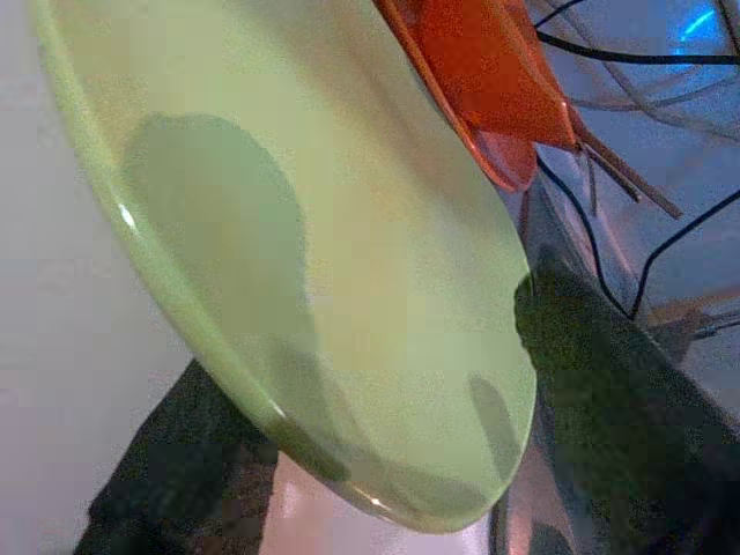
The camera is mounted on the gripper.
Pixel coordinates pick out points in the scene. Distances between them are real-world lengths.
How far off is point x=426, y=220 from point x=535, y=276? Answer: 83 mm
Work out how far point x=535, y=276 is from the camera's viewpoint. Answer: 98 mm
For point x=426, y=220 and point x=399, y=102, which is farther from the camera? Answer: point x=399, y=102
